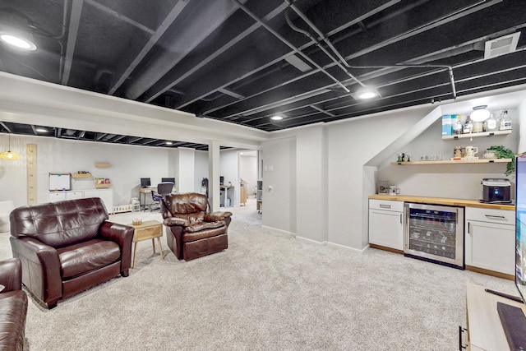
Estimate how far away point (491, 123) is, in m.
3.083
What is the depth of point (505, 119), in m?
3.000
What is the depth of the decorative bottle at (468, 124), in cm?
322.5
